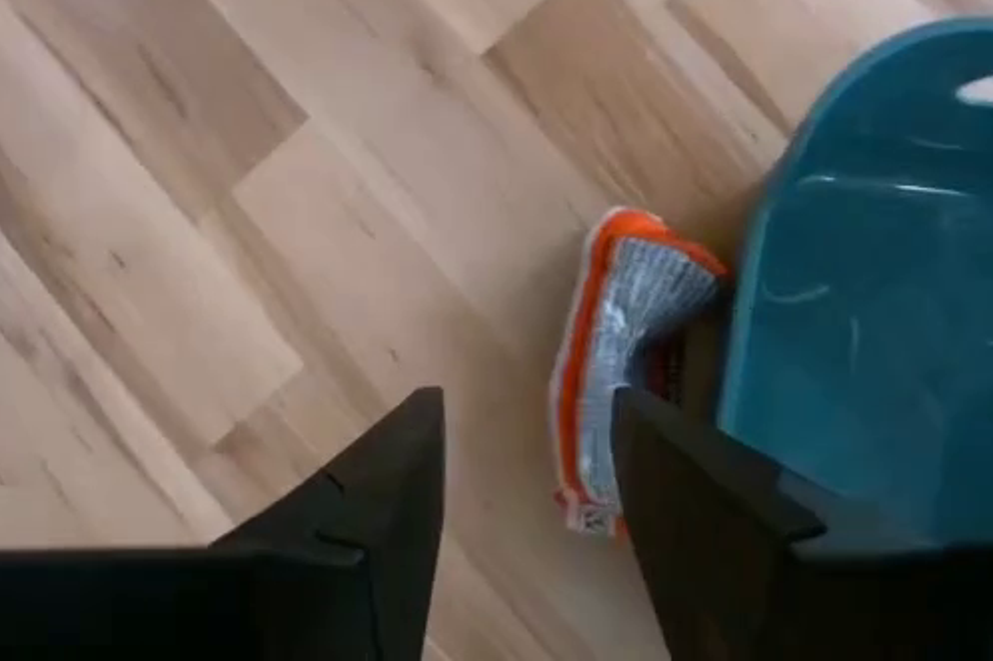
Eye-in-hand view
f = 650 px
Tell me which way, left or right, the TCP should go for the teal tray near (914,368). From what I can see, right.
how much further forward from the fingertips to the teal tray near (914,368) The teal tray near (914,368) is 49 millimeters ahead.
